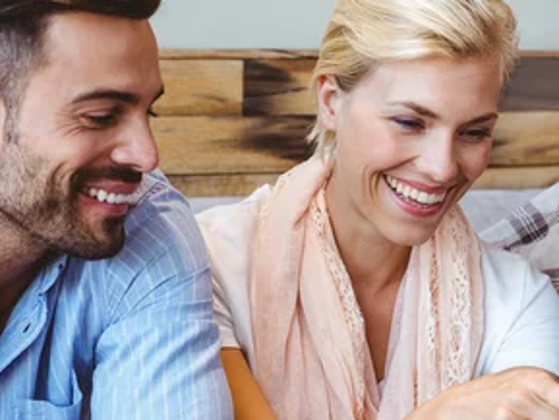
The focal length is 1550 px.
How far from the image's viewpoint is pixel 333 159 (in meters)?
2.10

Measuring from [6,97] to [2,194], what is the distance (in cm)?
11

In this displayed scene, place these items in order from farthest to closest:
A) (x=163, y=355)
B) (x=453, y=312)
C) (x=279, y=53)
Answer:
(x=279, y=53), (x=453, y=312), (x=163, y=355)

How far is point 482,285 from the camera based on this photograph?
2065 millimetres

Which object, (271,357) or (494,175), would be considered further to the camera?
(494,175)

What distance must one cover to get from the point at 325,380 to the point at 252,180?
26.0 inches

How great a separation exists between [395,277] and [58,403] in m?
0.55

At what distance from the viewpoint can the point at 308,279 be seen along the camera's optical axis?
204 centimetres

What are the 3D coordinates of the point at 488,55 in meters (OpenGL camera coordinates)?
(0.26, 0.19, -1.91)

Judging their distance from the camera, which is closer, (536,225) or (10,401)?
(10,401)

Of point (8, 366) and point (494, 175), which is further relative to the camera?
point (494, 175)

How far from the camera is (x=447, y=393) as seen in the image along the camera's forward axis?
1694 mm

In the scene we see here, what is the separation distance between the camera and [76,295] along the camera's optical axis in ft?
5.81

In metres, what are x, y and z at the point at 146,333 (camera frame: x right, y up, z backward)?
(-0.15, -0.14, -1.73)

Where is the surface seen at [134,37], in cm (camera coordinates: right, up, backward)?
(-16, 19, -170)

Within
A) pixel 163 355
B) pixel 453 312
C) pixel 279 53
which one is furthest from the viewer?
pixel 279 53

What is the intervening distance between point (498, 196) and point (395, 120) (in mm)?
648

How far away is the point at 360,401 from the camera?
1997mm

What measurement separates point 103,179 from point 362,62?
1.30 feet

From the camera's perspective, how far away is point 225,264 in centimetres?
200

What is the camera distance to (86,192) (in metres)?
1.72

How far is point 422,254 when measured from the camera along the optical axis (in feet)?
6.86

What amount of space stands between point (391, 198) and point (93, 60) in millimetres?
454
